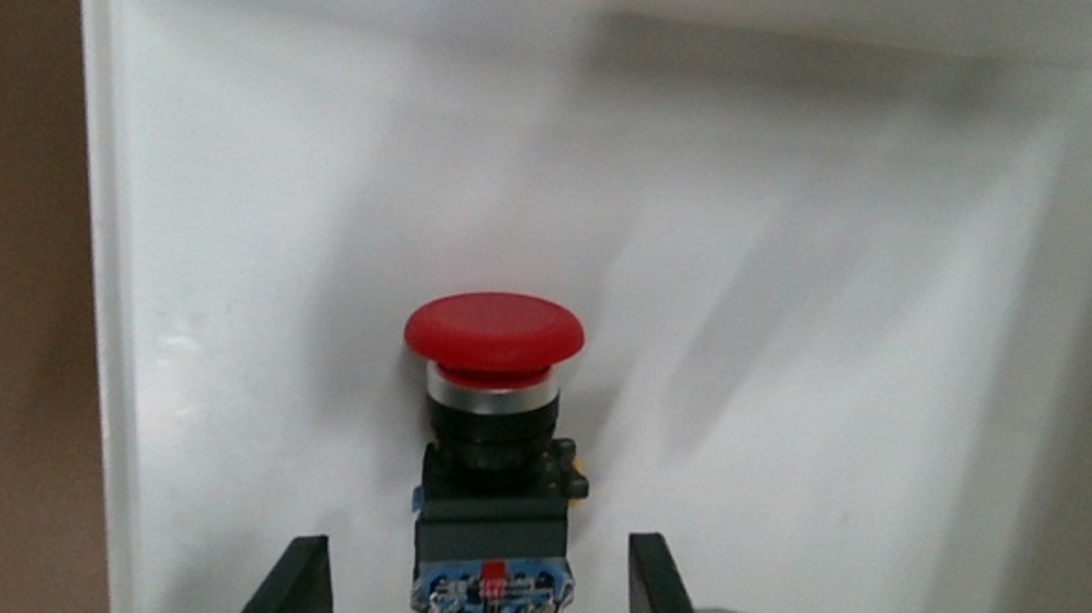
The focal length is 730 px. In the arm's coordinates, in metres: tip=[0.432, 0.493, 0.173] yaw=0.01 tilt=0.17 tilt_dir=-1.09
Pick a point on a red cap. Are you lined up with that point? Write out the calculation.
Red cap: pixel (490, 339)
Spot straight below the gripper: (478, 563)
Error right in the picture ~ 0.004 m
Error up in the picture ~ 0.054 m
Picture right, in the arm's axes = (cos(yaw), sin(yaw)) = (cos(0.01), sin(0.01)) = (1.000, 0.010)
Picture up, in the arm's axes = (-sin(yaw), cos(yaw)) = (-0.010, 1.000)
Move = error right * picture right + error up * picture up = 0.004 * (1.000, 0.010) + 0.054 * (-0.010, 1.000) = (0.003, 0.054) m
Goal = tip + move = (0.432, 0.493) + (0.003, 0.054) = (0.435, 0.547) m
Length of the move = sqrt(0.003**2 + 0.054**2) = 0.054 m
Lined up (within 0.02 m)? 0.054 >= 0.02, so no
